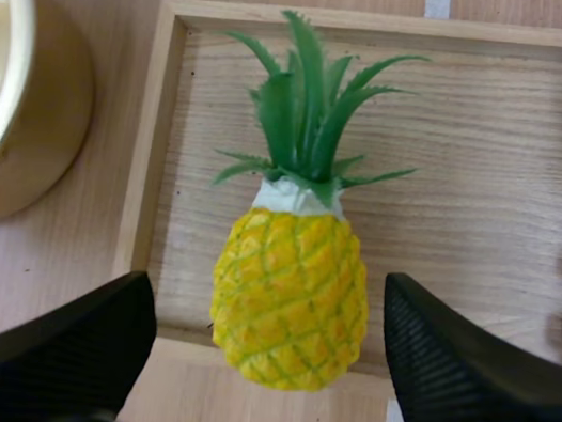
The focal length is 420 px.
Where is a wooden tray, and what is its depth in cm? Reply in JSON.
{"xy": [500, 222], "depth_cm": 18.1}
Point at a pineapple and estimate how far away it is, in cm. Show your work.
Position in the image: (289, 310)
Endpoints: (281, 389), (325, 62)
Size in pixels = √((325 - 281)² + (389 - 62)²) = 330 px
Actual size ≈ 11.0 cm
Depth = focal length × actual size / size in pixels = 420 × 11.0 / 330 = 14.0 cm
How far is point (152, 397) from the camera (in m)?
0.197
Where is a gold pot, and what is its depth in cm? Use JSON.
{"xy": [30, 67], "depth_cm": 14.7}
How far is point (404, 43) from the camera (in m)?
0.188
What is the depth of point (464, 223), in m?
0.183
